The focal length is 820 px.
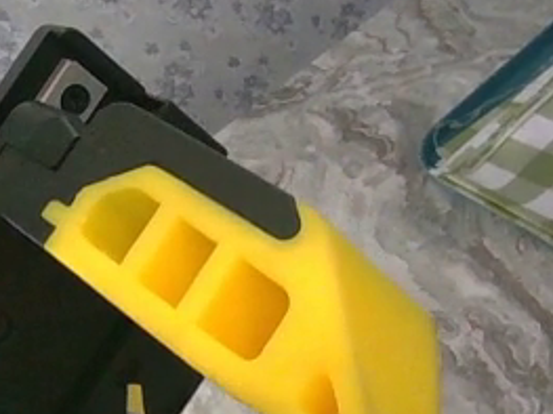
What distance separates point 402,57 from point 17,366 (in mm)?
612

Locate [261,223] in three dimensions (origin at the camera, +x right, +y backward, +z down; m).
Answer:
(-0.002, -0.111, 0.002)

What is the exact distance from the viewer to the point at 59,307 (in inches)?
6.00

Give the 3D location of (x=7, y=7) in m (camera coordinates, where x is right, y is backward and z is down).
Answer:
(-0.227, -0.676, -0.170)

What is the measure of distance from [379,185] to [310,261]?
1.750ft

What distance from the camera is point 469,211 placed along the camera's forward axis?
0.58 meters

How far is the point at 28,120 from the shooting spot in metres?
0.14

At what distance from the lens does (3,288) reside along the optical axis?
144 millimetres

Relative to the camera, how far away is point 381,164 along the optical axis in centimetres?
64.9

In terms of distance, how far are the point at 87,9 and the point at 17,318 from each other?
0.61 m

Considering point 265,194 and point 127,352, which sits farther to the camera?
point 127,352

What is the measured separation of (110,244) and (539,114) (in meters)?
0.53

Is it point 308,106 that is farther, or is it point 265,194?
point 308,106

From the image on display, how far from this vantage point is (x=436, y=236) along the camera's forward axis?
1.907ft

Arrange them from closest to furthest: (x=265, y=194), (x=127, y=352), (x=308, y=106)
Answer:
(x=265, y=194)
(x=127, y=352)
(x=308, y=106)

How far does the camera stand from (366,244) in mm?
602

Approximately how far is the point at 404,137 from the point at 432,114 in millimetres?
28

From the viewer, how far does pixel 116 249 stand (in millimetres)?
121

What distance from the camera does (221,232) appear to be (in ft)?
0.37

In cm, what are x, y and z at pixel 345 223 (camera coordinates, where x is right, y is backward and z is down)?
(4.9, -62.5, 1.3)

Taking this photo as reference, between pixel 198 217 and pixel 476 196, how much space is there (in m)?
0.48

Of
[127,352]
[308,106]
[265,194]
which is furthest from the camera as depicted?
[308,106]
